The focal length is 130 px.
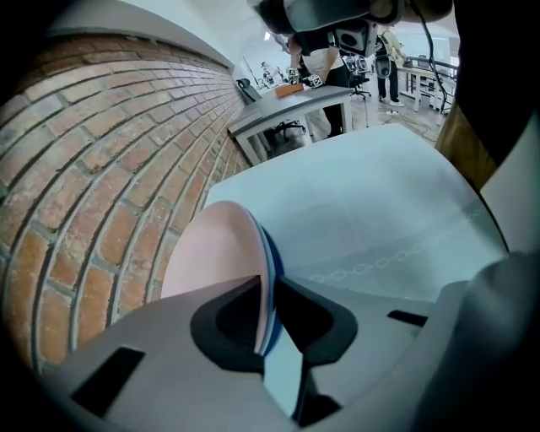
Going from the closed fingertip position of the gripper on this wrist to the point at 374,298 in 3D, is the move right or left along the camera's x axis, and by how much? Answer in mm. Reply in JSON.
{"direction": "right", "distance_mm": 112}

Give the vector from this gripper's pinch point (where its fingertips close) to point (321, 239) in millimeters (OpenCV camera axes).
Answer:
(66, -18, 63)

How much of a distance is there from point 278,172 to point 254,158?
72.0 cm

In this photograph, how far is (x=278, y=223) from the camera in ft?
0.71

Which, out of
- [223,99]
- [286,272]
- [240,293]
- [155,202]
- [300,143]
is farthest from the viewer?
[300,143]

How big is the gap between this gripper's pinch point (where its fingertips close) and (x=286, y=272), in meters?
0.07

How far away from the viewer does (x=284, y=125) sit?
81.70 inches

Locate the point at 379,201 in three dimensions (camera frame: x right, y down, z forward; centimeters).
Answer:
(16.9, -2.1, 16.0)

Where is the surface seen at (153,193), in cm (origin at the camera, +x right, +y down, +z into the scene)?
(-27.2, -4.9, 23.8)

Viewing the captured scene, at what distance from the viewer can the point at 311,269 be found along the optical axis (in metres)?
0.16

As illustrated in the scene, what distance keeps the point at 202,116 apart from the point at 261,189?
1.913ft

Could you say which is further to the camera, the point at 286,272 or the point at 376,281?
the point at 286,272

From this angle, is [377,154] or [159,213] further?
[159,213]

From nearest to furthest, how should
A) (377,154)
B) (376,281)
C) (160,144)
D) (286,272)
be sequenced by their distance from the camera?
(376,281), (286,272), (377,154), (160,144)

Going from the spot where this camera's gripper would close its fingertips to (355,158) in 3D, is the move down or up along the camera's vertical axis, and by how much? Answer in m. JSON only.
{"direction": "up", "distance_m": 0.169}

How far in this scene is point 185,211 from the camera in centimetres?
31.8

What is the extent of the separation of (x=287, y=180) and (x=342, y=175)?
112 mm

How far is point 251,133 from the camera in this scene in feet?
2.45

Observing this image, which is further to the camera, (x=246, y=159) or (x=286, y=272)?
(x=246, y=159)

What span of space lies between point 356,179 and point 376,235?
10.7cm

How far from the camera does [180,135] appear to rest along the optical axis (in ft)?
1.17

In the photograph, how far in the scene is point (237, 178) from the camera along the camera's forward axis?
35.8 centimetres

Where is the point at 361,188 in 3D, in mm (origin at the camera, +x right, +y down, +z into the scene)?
(153, -43, 184)

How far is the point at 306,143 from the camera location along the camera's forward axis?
5.668ft

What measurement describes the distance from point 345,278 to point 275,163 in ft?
0.96

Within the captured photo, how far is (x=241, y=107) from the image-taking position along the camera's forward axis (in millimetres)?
1324

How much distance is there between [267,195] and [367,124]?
2.35 meters
